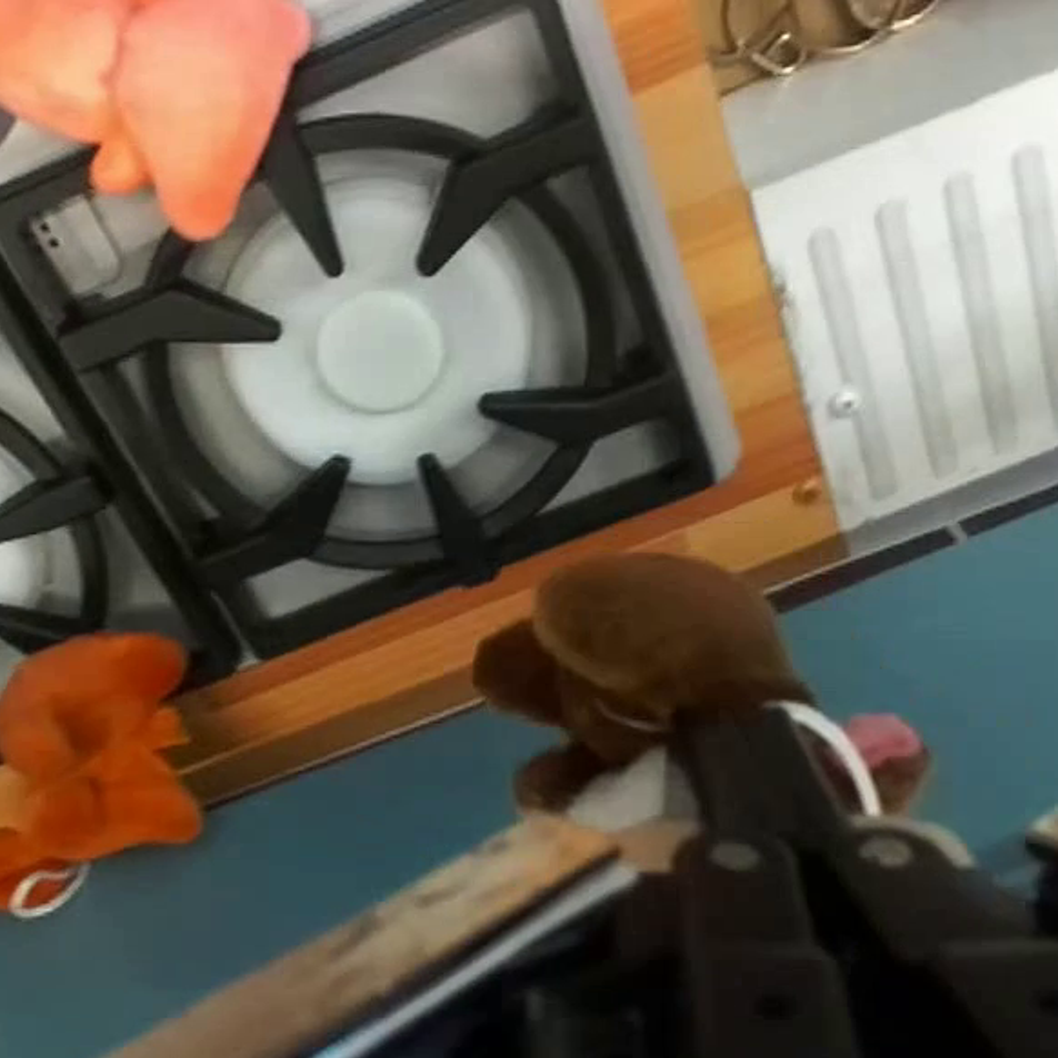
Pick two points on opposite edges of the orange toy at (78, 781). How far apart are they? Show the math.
True size ≈ 6.0 cm
Edges: (64, 644), (86, 859)
Apparent size = √((86 − 64)² + (859 − 644)²) = 216 px
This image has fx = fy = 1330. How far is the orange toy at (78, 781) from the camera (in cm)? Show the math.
Distance = focal length × true size ÷ apparent size = 1330 × 6.0 ÷ 216 = 36.9 cm
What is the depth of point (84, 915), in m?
0.361
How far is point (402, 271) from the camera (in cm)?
31.6
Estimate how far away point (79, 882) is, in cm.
37.2
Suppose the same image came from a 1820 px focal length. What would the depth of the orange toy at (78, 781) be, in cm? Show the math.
Distance = focal length × true size ÷ apparent size = 1820 × 6.0 ÷ 216 = 50.6 cm
